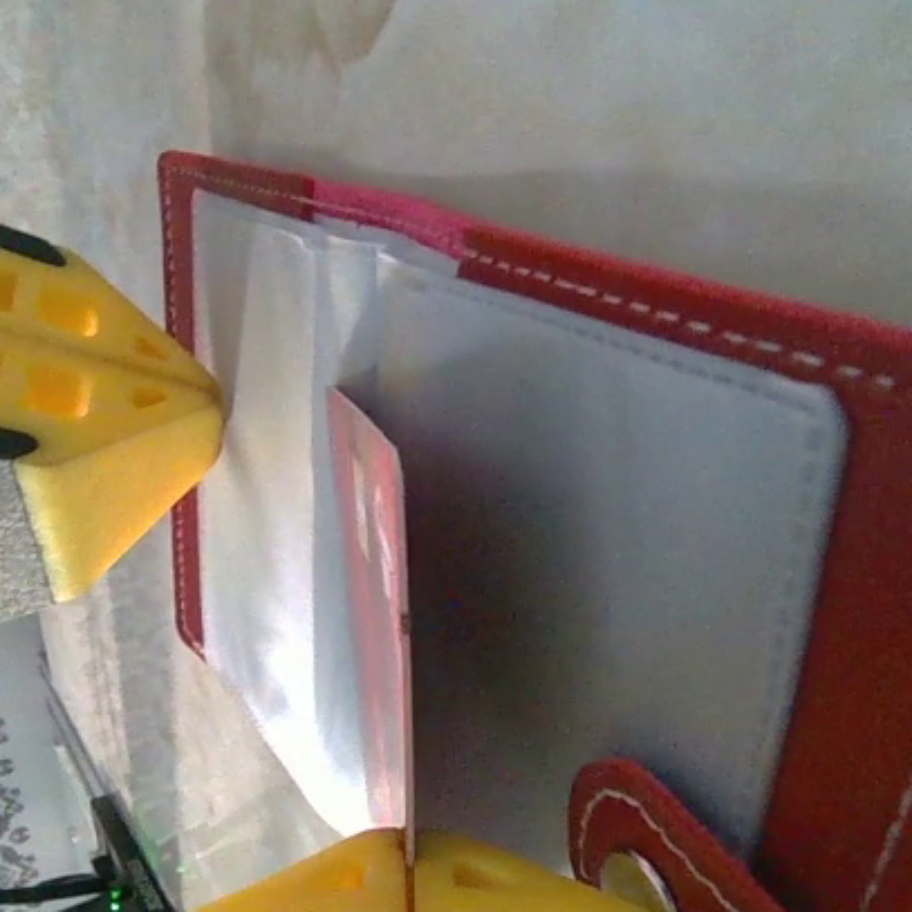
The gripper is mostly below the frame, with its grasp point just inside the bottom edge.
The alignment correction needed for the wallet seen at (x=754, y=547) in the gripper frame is 1.1 inches to the right and 1.6 inches up.
